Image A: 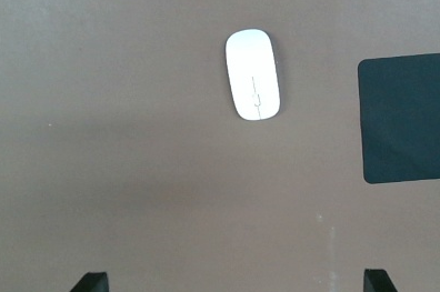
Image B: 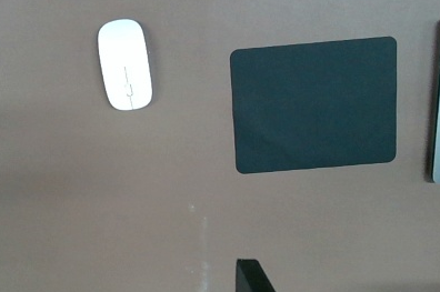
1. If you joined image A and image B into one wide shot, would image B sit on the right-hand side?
yes
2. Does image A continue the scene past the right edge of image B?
no
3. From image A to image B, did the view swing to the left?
no
